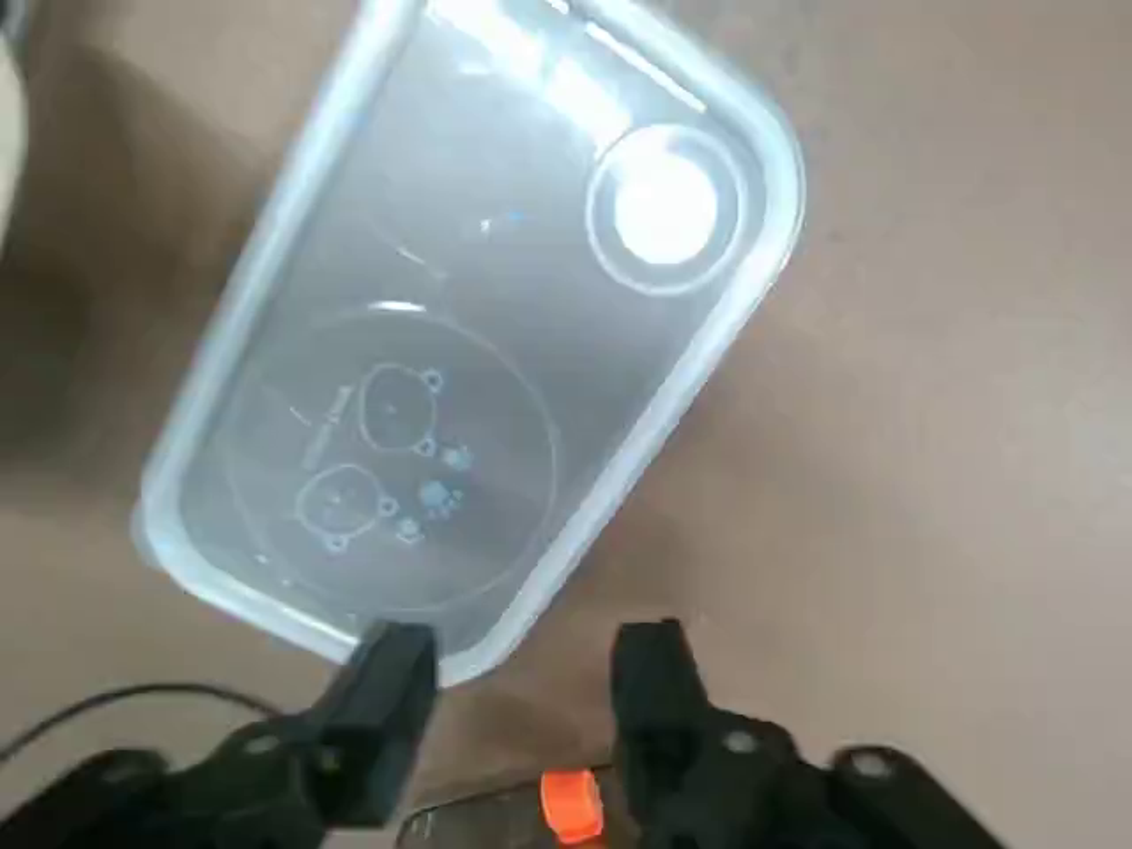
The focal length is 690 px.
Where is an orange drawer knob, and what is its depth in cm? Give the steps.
Location: (565, 807)
Edges: (543, 811), (600, 800)
Size in the image = √((600 - 543)² + (811 - 800)²) = 58 px
True size ≈ 1.7 cm
Depth = focal length · true size / size in the image = 690 · 1.7 / 58 = 20.2 cm
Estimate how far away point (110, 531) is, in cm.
19.1
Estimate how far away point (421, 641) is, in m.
0.129
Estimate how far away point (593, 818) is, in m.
0.198
